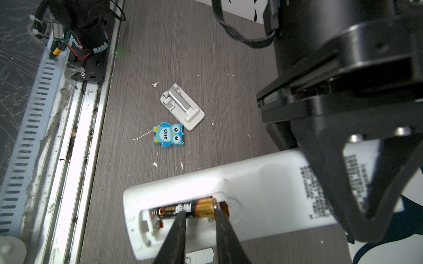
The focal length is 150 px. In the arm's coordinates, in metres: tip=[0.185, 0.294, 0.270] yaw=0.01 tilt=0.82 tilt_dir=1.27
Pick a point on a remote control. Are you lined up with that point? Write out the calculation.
Remote control: at (251, 183)
Going straight down, the gripper lands at: (200, 218)
Gap right in the image ≈ 0.031 m
Gap up in the image ≈ 0.020 m
Image right, in the arm's axes = (cos(yaw), sin(yaw)) = (cos(0.01), sin(0.01)) = (1.000, 0.010)
Image up, in the arm's axes = (-sin(yaw), cos(yaw)) = (-0.010, 1.000)
Move = gap right × image right + gap up × image up = 0.031 × (1.000, 0.010) + 0.020 × (-0.010, 1.000) = (0.031, 0.020) m
Target = tip + move = (0.185, 0.294) + (0.031, 0.020) = (0.216, 0.314) m
Distance to move = √(0.031² + 0.020²) = 0.037 m
Lined up (within 0.02 m)? 0.037 ≥ 0.02, so no
